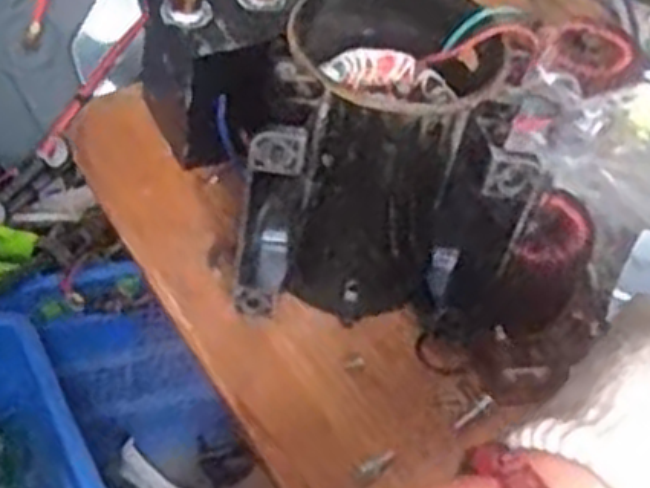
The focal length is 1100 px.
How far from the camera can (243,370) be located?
549mm

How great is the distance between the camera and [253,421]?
53.6 cm

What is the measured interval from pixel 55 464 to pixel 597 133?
0.639 metres

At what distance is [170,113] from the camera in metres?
0.607

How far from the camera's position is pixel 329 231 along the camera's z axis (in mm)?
536

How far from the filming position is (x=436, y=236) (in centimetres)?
53.7

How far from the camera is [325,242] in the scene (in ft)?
1.778

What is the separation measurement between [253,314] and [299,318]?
2.4cm

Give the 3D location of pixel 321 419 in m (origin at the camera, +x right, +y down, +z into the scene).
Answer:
(-0.002, 0.086, 0.537)

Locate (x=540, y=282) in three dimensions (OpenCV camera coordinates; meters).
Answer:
(0.102, 0.019, 0.547)

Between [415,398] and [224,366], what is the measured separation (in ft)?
0.314

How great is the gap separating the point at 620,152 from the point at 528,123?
5.6 cm

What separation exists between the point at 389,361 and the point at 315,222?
8.0 cm

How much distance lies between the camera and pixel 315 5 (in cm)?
52.1

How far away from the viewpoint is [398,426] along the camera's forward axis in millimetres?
536

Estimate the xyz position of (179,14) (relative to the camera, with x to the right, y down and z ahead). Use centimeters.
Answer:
(-7.9, -12.2, 59.0)

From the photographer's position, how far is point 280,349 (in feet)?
1.824
